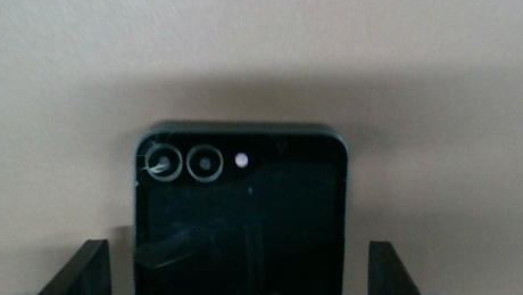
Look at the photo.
The small squarish black phone seen at (x=238, y=252) is located 22 mm from the end effector's fingertips.
